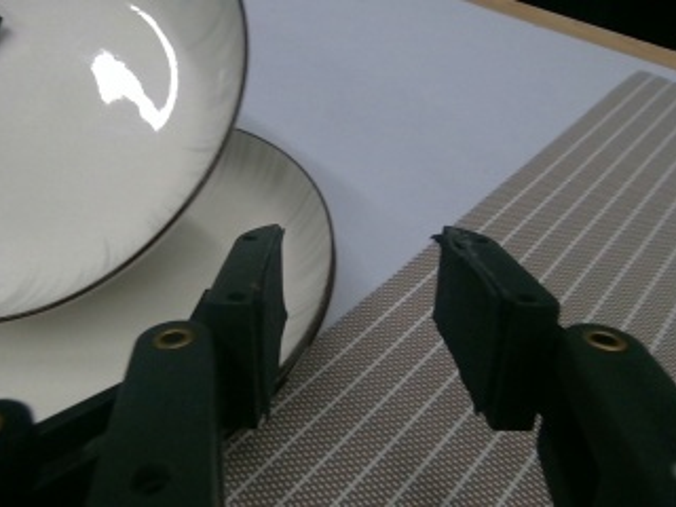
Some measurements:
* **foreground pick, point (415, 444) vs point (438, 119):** point (415, 444)
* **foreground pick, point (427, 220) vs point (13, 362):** point (13, 362)
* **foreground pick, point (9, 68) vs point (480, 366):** point (480, 366)
